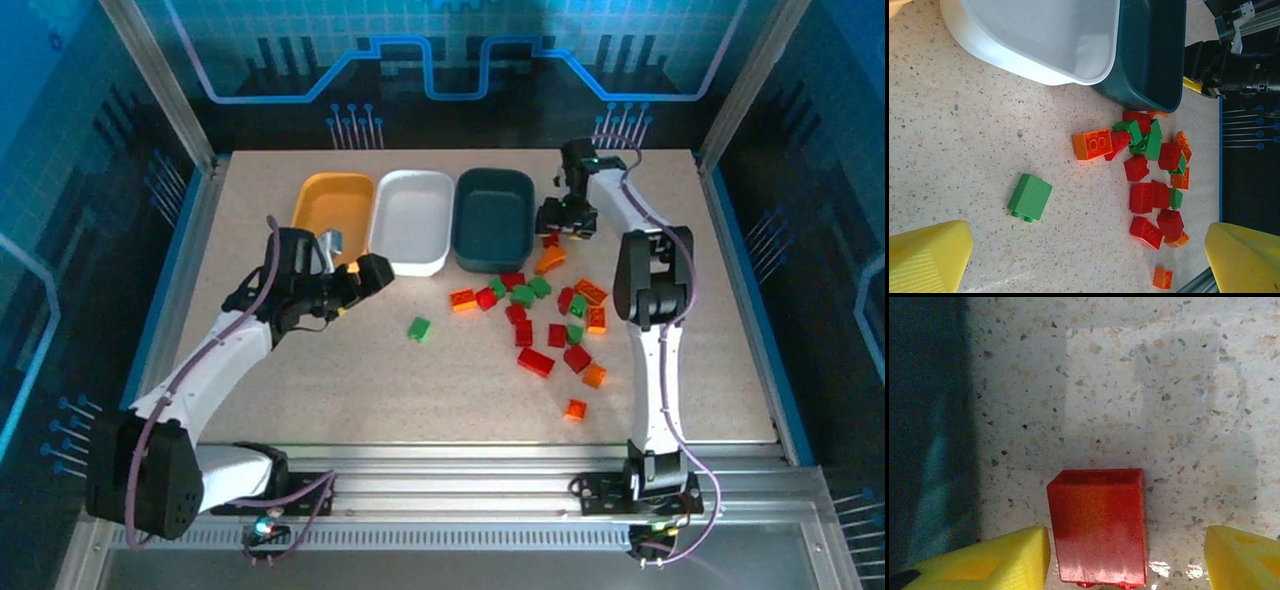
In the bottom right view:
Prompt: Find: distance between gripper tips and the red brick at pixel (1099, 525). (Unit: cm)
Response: The red brick at pixel (1099, 525) lies roughly 1.0 centimetres from the fingertips.

